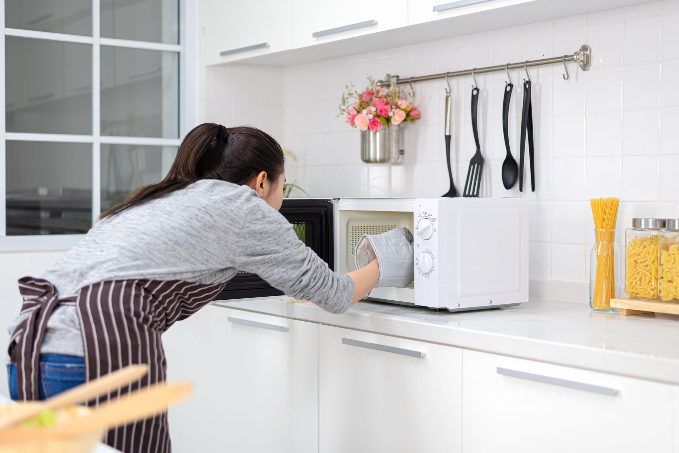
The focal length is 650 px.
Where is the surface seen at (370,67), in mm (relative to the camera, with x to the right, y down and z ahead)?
(109, -561, 2295)

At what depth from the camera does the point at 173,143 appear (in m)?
2.46

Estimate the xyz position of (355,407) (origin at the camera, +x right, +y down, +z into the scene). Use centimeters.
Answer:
(4, 44, 158)

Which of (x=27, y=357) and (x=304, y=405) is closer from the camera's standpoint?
(x=27, y=357)

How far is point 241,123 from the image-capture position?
253 centimetres

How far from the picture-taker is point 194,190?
3.92ft

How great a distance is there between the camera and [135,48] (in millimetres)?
2377

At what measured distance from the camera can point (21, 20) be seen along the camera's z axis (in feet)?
7.04

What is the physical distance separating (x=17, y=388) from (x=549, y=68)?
1526mm

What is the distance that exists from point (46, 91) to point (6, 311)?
2.44ft

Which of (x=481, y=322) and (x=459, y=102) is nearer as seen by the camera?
(x=481, y=322)

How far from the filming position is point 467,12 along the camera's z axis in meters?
1.69

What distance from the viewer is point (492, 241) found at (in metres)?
1.56

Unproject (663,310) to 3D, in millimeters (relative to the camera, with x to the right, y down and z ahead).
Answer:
(723, 187, 1456)

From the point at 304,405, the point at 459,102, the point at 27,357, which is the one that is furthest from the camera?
the point at 459,102

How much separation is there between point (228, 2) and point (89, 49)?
51 centimetres

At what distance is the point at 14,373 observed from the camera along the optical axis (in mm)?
1063

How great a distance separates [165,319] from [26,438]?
74 cm

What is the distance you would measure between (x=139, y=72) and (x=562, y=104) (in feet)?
4.89

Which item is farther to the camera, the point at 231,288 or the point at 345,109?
the point at 345,109

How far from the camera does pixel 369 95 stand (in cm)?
216

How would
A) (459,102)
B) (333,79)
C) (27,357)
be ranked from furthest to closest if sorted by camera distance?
(333,79) → (459,102) → (27,357)

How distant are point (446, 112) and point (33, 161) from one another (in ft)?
4.48
